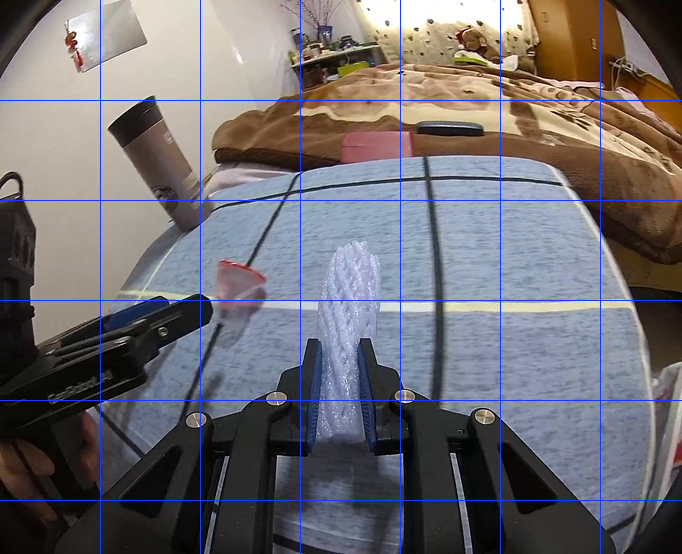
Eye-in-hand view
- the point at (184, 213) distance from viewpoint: 32.2 centimeters
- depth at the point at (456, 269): 17.1 centimeters
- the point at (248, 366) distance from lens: 16.9 centimeters
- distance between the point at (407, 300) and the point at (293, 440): 12.5 centimeters
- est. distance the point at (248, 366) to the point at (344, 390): 9.2 centimeters
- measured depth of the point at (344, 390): 10.4 centimeters
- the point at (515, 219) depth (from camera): 18.1 centimeters
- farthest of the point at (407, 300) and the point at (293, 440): the point at (407, 300)
